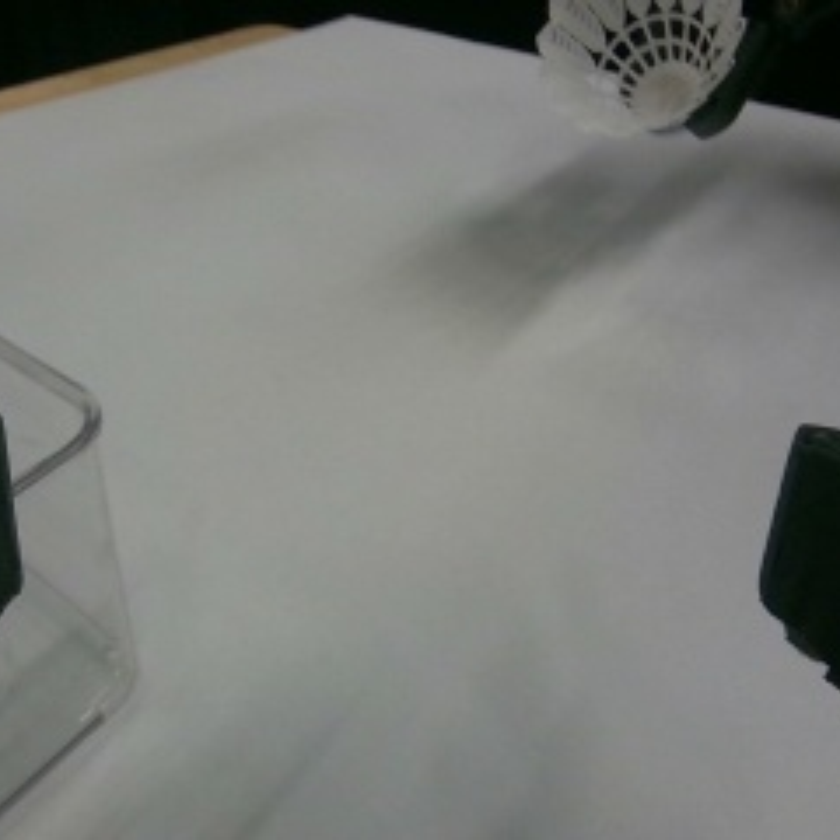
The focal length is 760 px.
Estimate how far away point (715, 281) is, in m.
0.333
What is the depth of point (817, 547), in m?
0.080
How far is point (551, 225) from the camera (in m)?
0.366
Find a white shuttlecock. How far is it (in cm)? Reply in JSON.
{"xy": [642, 54], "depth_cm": 27.7}
